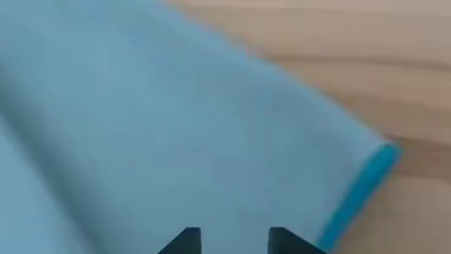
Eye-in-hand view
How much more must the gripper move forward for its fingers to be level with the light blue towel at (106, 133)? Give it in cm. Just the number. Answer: 10.3
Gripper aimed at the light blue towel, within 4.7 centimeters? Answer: Nope
